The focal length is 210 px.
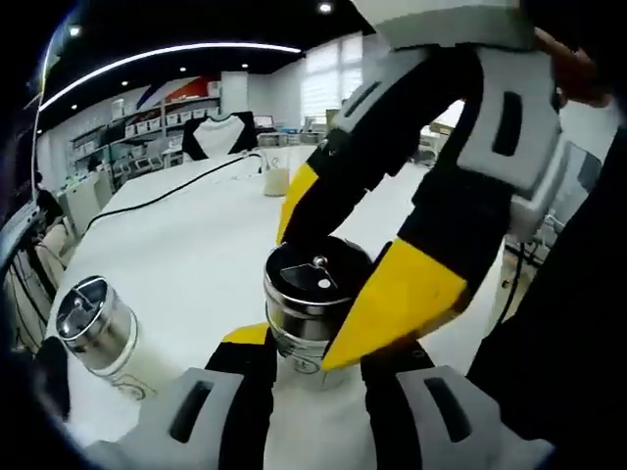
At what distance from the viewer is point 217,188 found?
0.447m

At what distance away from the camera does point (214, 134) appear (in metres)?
1.009

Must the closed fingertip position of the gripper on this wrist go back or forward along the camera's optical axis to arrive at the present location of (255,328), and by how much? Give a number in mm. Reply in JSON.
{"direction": "back", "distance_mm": 35}

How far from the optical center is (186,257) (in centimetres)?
21.1

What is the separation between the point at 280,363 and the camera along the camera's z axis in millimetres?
116

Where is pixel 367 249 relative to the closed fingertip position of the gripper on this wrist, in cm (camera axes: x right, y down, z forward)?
(5.9, -3.1, 11.7)

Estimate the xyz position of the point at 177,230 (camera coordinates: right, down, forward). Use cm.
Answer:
(-22.0, -0.3, 26.4)

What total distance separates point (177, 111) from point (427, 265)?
17.666ft

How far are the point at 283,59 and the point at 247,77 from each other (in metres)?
1.080

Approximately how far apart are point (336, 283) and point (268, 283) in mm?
23

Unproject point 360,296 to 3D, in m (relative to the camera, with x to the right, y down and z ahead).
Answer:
(0.010, 0.016, 0.050)

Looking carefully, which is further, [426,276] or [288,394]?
[288,394]

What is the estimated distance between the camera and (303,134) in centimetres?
38.8

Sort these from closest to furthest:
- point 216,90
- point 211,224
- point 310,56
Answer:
point 211,224, point 310,56, point 216,90

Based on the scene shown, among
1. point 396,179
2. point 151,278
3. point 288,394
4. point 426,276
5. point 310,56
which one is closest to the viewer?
point 426,276

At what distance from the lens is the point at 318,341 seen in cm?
6.8

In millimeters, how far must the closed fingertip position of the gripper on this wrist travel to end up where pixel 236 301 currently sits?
81

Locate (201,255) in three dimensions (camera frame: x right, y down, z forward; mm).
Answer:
(-142, 27, 216)

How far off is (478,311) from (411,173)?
24.58 inches

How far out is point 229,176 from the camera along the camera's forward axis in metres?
0.544

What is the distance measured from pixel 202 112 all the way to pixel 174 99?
0.846 metres

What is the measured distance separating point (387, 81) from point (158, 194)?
594mm

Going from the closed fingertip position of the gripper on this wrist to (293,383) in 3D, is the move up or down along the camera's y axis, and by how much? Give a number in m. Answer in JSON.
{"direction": "down", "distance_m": 0.045}

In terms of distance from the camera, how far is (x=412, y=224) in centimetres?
4.5

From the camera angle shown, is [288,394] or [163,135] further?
[163,135]

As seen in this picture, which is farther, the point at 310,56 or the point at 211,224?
the point at 310,56

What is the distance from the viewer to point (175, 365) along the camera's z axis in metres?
0.097
